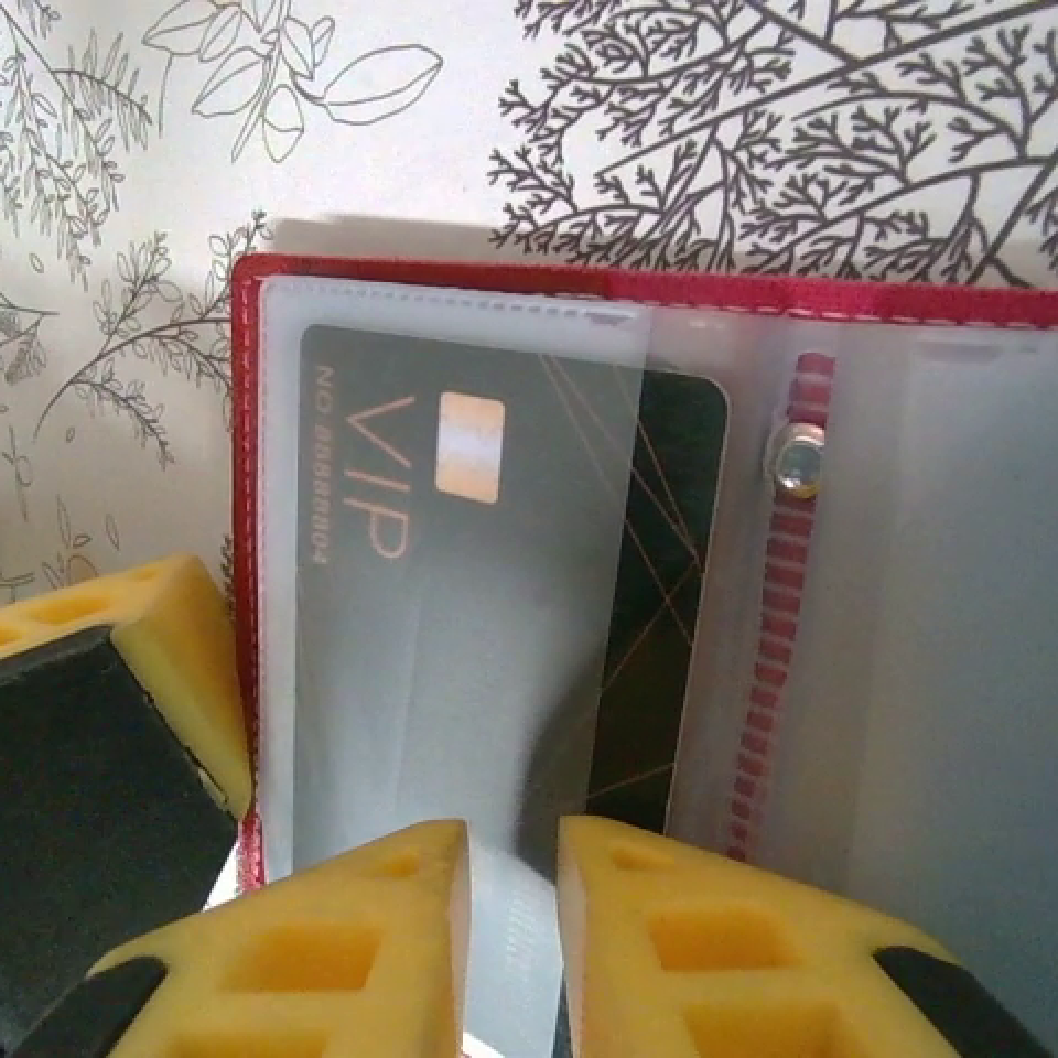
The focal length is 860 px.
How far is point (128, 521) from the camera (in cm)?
15.9
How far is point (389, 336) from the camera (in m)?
0.107
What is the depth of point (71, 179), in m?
0.155
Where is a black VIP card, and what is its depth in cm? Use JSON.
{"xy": [501, 567], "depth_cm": 10.2}
